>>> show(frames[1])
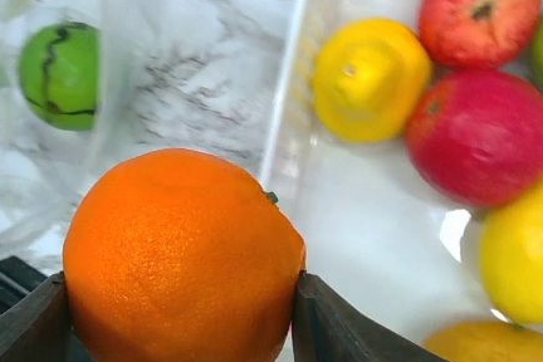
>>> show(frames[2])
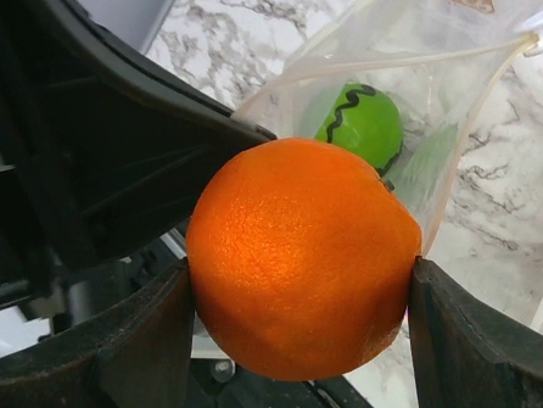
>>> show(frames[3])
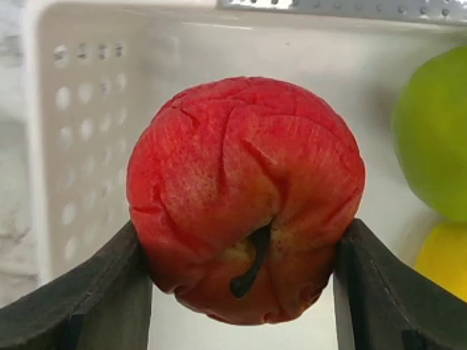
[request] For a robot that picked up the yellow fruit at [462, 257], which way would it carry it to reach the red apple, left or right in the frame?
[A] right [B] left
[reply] B
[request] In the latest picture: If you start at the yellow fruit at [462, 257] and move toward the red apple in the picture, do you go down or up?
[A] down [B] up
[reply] B
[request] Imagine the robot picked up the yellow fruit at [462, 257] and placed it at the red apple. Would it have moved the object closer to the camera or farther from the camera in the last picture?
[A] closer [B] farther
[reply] A
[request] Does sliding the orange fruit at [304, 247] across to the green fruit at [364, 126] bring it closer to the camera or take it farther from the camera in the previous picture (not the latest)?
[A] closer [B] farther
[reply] B
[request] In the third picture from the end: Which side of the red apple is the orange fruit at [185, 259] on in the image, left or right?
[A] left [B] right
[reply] A
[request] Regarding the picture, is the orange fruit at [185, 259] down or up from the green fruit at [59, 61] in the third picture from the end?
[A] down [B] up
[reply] A
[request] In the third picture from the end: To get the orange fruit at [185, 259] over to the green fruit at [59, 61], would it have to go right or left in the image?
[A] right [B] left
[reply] B
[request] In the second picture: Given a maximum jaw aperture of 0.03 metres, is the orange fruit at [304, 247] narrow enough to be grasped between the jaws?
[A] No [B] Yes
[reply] A
